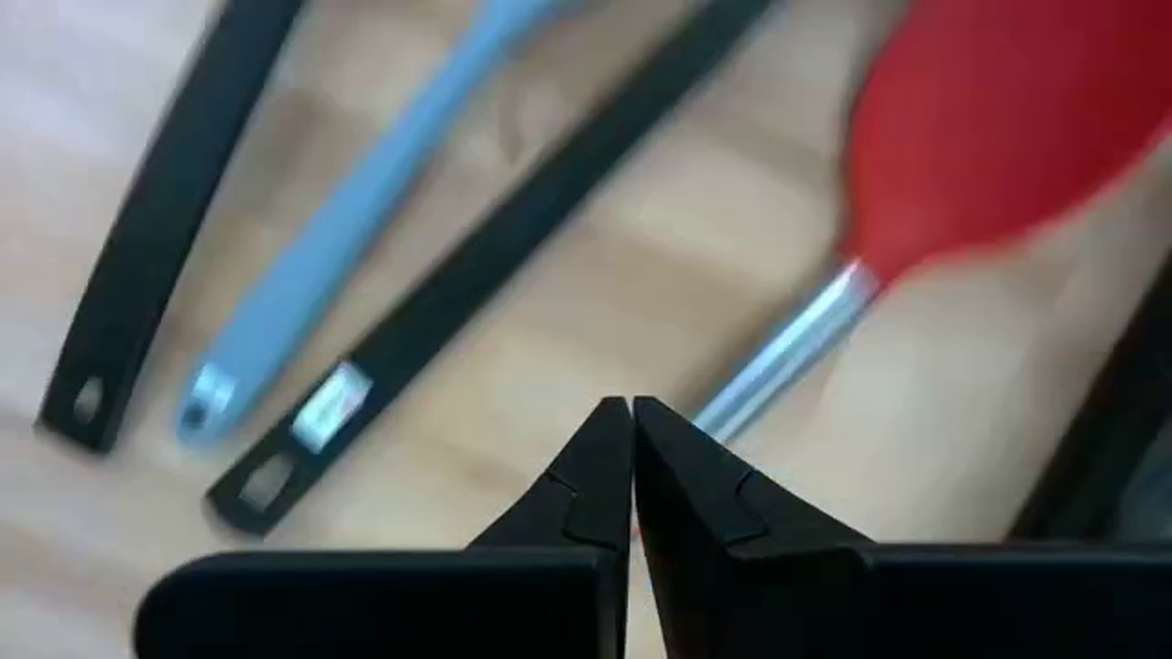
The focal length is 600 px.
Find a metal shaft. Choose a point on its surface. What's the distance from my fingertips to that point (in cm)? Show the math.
Where the fingertips would meet: at (639, 428), depth: about 10.9 cm
Metal shaft: at (808, 335), depth: about 18.9 cm
Forward = object depth - fingertip depth = 18.9 - 10.9 = 8.0 cm
Right of the fingertips: about 6.1 cm
Down from the fingertips: about -1.5 cm
Distance = sqrt(forward^2 + right^2 + down^2) = sqrt(8.0^2 + 6.1^2 + (-1.5)^2) = 10.2 cm
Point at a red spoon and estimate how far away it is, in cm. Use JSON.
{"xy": [1015, 99], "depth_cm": 16.8}
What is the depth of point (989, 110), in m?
0.170
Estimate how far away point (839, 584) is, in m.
0.041
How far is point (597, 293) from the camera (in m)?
0.194
